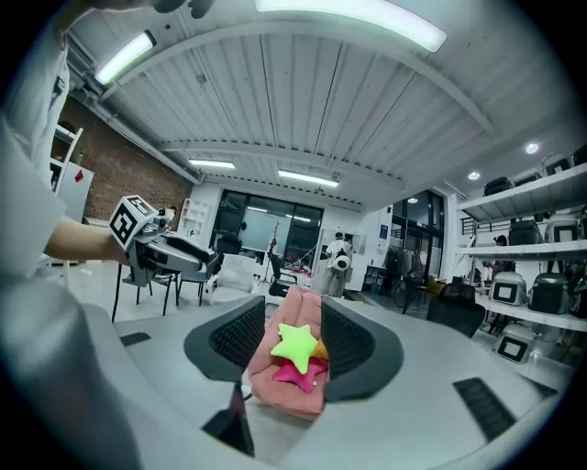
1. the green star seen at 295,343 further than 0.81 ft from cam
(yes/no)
yes
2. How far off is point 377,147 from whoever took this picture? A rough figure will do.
6 ft
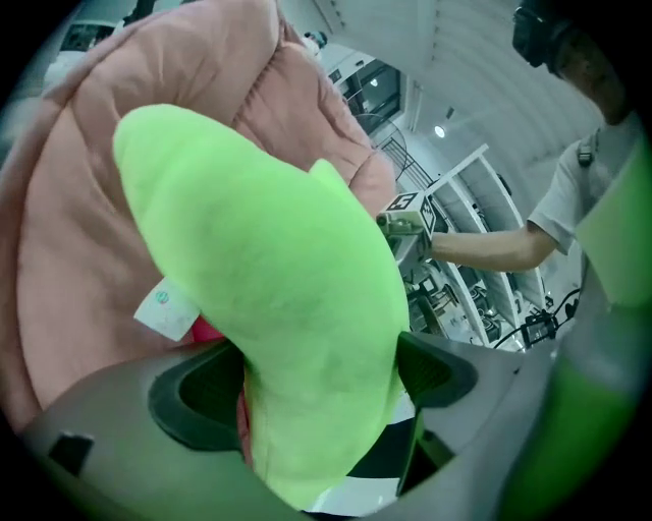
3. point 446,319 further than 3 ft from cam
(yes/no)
yes
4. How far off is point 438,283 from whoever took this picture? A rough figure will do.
4 ft
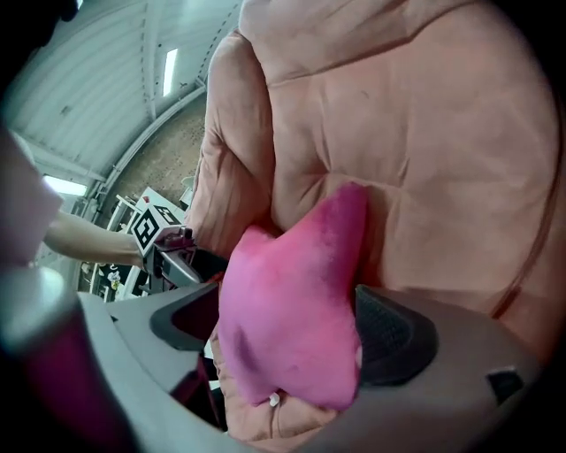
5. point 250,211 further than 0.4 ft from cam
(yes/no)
yes
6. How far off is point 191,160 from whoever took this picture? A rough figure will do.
10 ft
